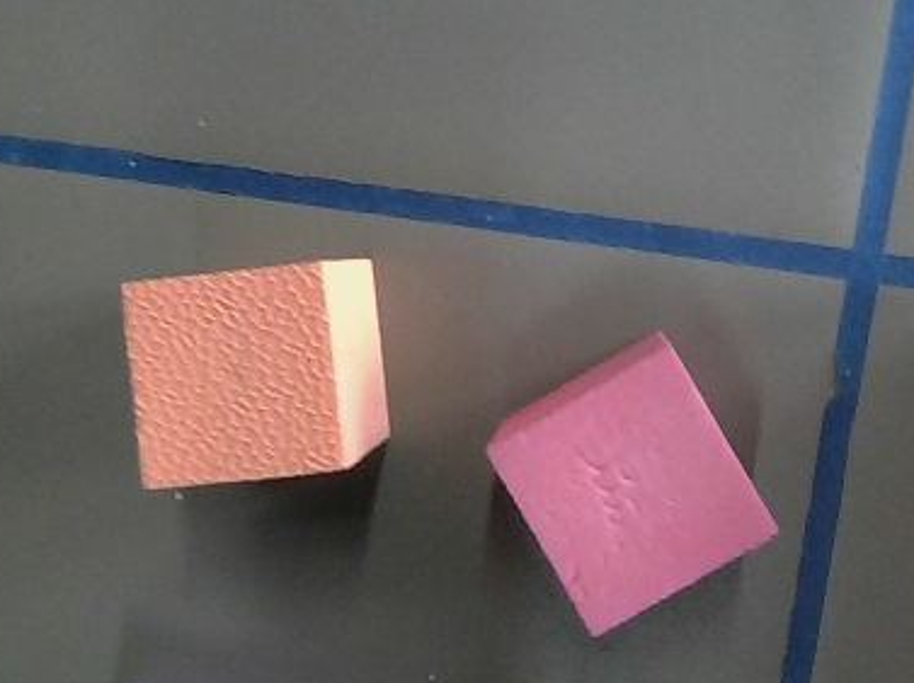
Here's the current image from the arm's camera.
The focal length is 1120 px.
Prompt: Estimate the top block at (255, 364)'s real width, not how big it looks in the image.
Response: 7.7 centimetres.

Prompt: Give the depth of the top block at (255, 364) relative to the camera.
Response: 31.5 centimetres.

